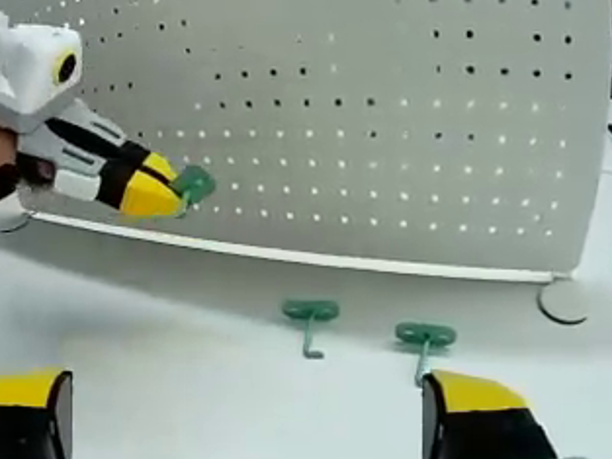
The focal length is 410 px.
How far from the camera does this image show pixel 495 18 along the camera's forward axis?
24.4 centimetres

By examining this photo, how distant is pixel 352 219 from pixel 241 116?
0.434 feet

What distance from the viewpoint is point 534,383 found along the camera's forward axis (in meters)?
0.241

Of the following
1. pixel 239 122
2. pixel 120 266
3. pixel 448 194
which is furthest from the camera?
pixel 120 266

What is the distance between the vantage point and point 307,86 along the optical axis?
0.313m

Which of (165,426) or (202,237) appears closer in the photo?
(165,426)

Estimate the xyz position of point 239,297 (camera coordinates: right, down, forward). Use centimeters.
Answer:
(-5.7, 6.1, 35.8)

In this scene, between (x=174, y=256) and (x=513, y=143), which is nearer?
(x=513, y=143)

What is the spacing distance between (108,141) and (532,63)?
0.321 metres

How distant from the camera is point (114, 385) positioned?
26.6 cm

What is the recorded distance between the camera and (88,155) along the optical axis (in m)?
0.256

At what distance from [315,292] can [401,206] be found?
0.104 meters

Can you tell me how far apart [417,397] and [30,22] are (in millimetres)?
534

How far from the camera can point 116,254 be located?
0.430 meters

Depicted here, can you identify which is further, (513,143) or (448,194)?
(448,194)

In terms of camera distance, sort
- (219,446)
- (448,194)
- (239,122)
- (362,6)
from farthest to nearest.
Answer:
1. (239,122)
2. (448,194)
3. (362,6)
4. (219,446)

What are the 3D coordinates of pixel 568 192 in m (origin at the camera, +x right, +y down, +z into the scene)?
(0.215, -0.023, 0.288)

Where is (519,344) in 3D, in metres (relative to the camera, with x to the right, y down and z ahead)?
(0.162, 0.089, 0.275)

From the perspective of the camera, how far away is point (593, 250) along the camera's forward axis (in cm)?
35.2

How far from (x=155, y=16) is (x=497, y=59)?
0.289 m

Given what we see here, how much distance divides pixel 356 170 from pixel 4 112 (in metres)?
0.272

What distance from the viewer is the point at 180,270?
0.399 meters

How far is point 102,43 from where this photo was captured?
0.345m
